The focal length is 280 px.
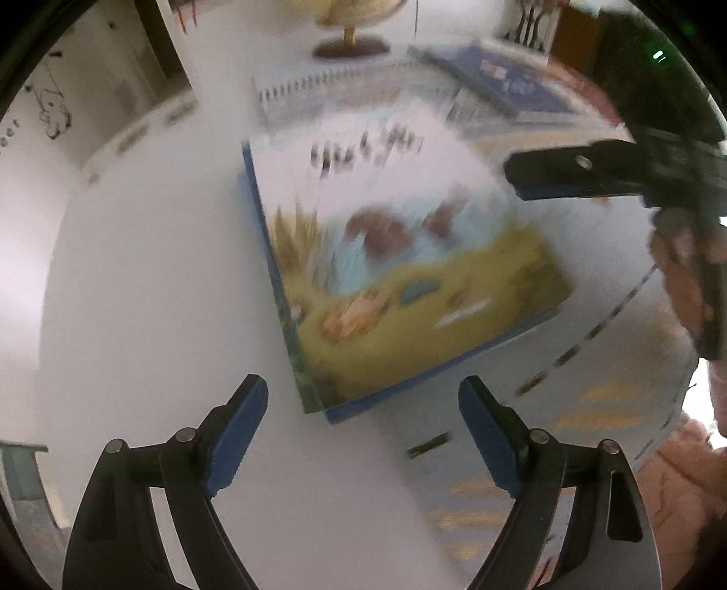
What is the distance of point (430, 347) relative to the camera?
0.139 meters

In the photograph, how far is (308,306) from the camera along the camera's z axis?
0.490 feet

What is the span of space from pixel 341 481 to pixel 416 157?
0.228 metres

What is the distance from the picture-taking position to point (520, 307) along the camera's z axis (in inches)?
5.69

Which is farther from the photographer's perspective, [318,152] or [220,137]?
[220,137]

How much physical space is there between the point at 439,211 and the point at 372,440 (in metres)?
0.149

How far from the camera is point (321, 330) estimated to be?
0.145m

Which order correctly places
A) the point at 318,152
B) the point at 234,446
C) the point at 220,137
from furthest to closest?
the point at 220,137
the point at 318,152
the point at 234,446

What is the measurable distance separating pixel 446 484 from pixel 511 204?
0.636 ft

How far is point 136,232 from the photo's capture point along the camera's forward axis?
226 mm

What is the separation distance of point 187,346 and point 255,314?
6.2cm

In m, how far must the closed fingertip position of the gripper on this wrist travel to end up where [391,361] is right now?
0.018

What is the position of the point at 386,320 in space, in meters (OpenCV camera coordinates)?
(0.014, 0.009, 0.145)

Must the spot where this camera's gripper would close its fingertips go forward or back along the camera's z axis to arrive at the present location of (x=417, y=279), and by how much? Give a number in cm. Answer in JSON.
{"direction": "forward", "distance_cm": 2.1}

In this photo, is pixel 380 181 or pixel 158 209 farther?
pixel 158 209

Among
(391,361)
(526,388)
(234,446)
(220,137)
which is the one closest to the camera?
(234,446)

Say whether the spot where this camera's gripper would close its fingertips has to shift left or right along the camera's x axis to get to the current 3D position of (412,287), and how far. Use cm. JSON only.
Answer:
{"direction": "right", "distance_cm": 2.9}

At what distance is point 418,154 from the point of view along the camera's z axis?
0.609ft

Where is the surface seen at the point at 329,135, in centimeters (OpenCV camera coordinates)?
(-2.5, -13.6, 19.7)

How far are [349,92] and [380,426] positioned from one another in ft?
1.210

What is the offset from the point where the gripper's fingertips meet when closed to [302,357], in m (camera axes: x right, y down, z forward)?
(-0.030, -0.006, 0.013)

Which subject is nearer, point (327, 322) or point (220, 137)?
point (327, 322)

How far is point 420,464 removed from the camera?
14.9 cm

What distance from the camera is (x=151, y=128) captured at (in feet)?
1.033

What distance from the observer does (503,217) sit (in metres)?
0.165

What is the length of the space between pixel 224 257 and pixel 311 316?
0.112m

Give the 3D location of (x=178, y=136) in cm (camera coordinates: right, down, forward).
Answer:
(-26.2, -24.0, 28.5)
